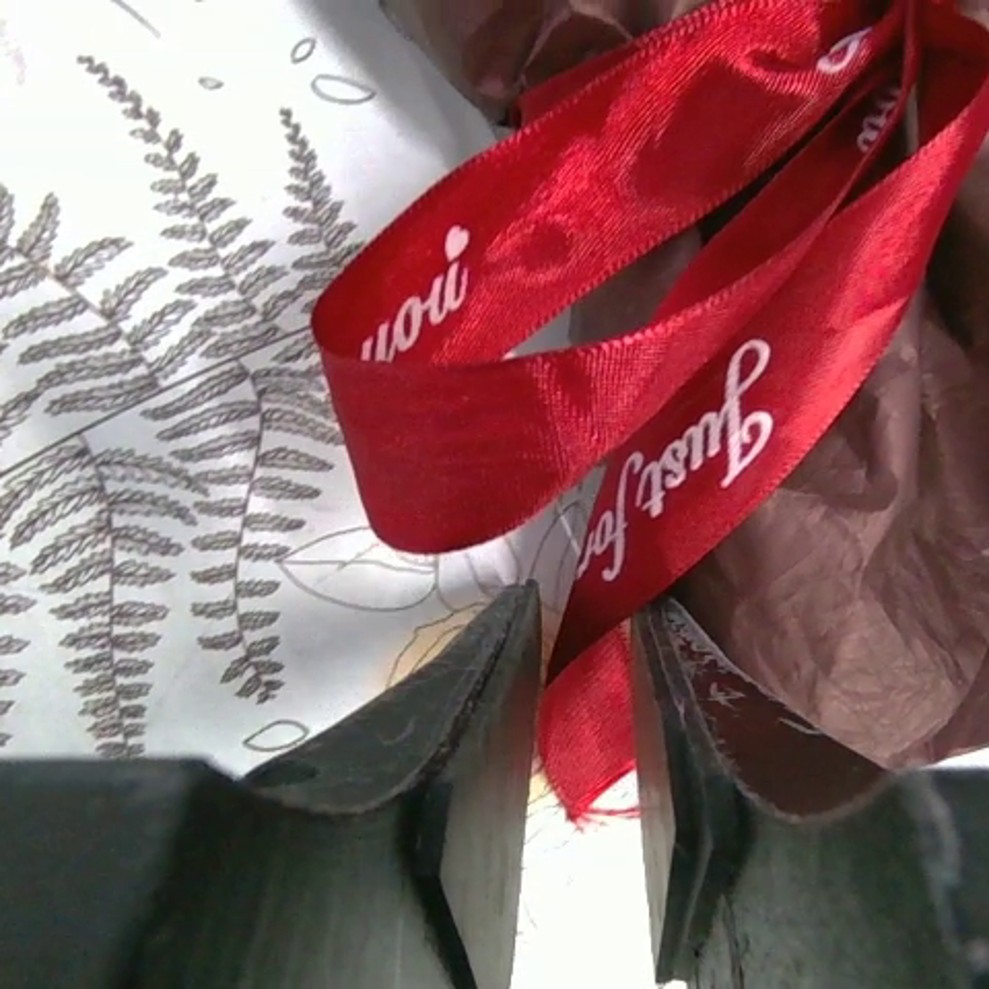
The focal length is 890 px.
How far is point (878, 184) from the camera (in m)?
0.108
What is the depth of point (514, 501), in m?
0.109
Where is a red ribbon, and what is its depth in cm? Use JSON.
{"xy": [693, 402], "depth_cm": 11.5}
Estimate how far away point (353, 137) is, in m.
0.146
